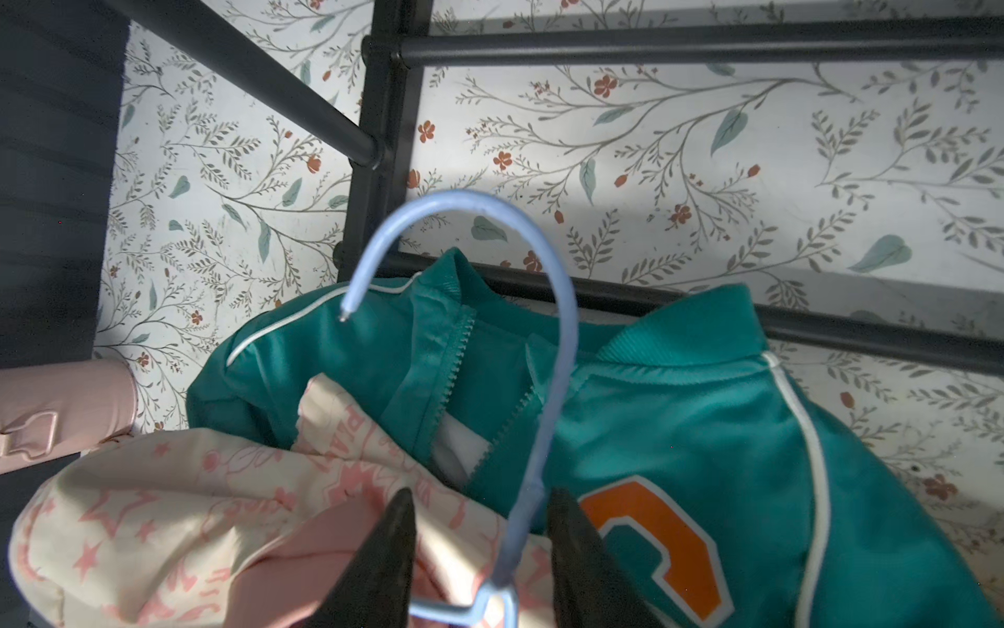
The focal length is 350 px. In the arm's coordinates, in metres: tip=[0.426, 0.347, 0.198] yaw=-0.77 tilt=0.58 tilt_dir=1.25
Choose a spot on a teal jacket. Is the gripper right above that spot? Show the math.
Teal jacket: pixel (681, 454)
Spot straight below the gripper: (527, 440)
Error right in the image ≈ 0.062 m
Error up in the image ≈ 0.001 m
Image right, in the arm's axes = (cos(yaw), sin(yaw)) = (cos(-0.77), sin(-0.77)) = (0.718, -0.696)
Image up, in the arm's axes = (-sin(yaw), cos(yaw)) = (0.696, 0.718)
Move = error right × image right + error up × image up = 0.062 × (0.718, -0.696) + 0.001 × (0.696, 0.718) = (0.045, -0.042) m
New position = tip + move = (0.426, 0.347) + (0.045, -0.042) = (0.471, 0.305) m
Length of the move = √(0.045² + (-0.042)²) = 0.062 m
Lined up (within 0.02 m)? 0.062 ≥ 0.02, so no
